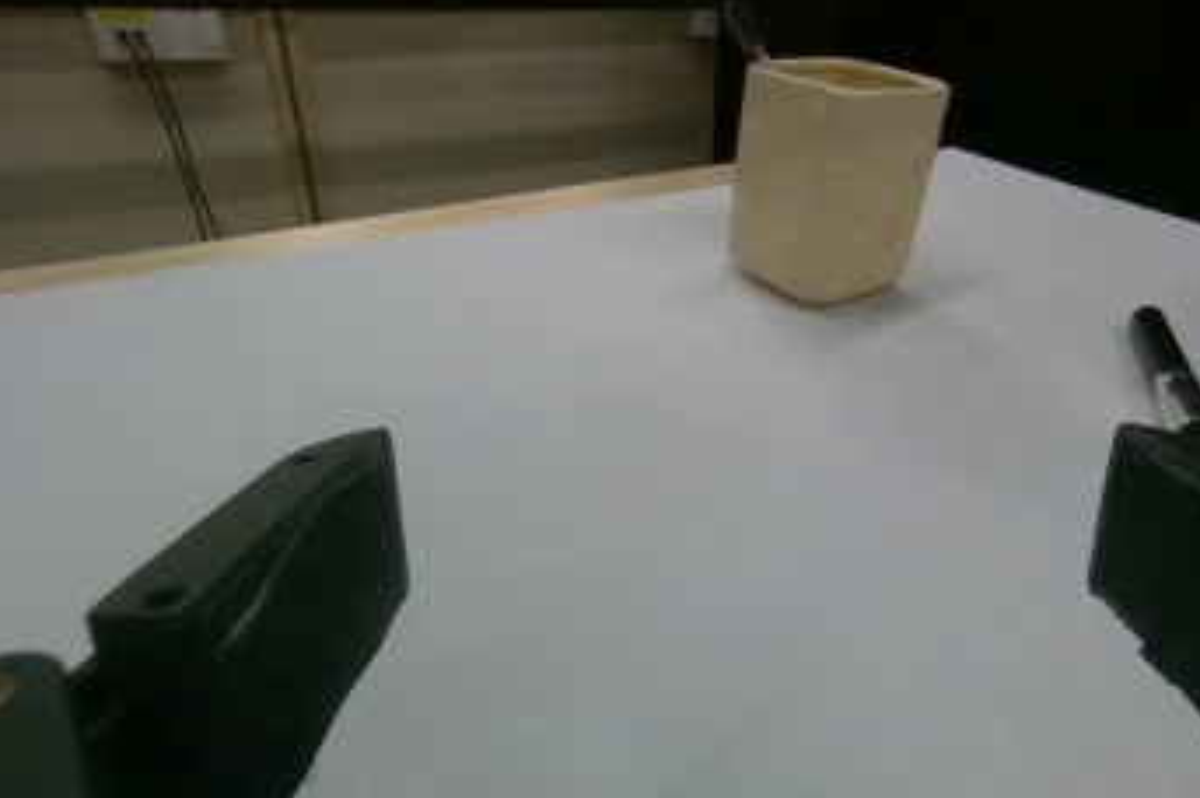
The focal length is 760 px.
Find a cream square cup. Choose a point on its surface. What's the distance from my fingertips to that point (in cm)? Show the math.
Where the fingertips would meet: at (737, 460), depth ~ 11.4 cm
Cream square cup: at (844, 117), depth ~ 34.2 cm
Forward = object depth - fingertip depth = 34.2 - 11.4 = 22.8 cm
Right of the fingertips ~ 6.8 cm
Down from the fingertips ~ -14.0 cm
Straight-line distance = sqrt(forward**2 + right**2 + down**2) = sqrt(22.8**2 + 6.8**2 + (-14.0)**2) = 27.6 cm
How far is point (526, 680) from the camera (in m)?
0.200
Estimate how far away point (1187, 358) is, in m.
0.353
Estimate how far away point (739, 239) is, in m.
0.414
